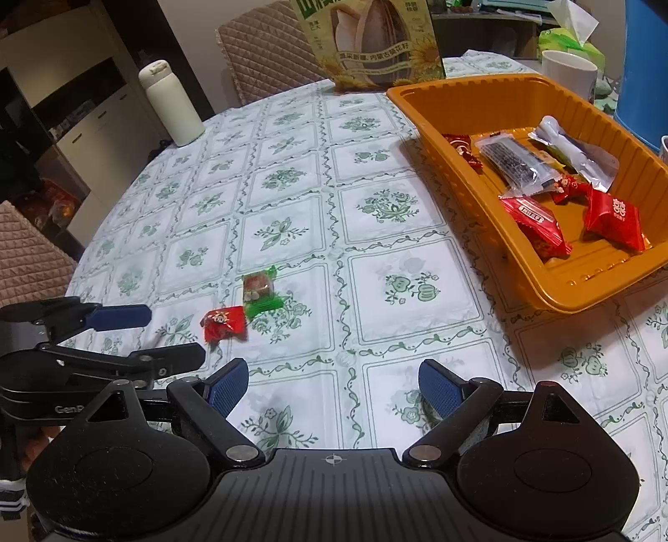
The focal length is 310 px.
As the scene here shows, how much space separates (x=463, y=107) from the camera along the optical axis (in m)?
0.274

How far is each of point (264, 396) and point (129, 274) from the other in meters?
0.255

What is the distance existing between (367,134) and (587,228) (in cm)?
26.6

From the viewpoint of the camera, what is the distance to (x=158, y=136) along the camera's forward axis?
247.1 centimetres

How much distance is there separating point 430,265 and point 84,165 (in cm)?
245.6

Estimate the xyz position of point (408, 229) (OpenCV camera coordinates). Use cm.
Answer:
(6.0, -4.8, 24.4)

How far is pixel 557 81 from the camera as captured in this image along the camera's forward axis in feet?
0.829

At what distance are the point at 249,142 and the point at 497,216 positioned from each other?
391 millimetres

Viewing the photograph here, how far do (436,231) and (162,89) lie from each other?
52.9 centimetres

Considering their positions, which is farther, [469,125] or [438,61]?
[438,61]

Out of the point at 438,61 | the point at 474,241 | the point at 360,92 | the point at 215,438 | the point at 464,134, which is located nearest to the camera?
the point at 215,438

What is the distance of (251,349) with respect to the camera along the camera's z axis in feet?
0.721

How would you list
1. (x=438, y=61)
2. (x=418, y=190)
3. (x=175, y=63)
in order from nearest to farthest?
(x=418, y=190) < (x=438, y=61) < (x=175, y=63)

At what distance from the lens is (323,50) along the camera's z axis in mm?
376

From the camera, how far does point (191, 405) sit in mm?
74

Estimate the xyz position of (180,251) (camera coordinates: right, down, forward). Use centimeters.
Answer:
(-16.6, -4.0, 31.2)

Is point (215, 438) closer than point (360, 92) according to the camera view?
Yes

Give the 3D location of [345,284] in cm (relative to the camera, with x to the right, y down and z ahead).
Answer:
(0.9, -0.3, 22.9)

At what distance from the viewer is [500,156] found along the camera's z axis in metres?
0.238

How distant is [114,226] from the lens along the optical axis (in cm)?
42.1

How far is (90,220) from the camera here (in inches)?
65.52

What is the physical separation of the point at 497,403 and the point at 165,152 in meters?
0.674
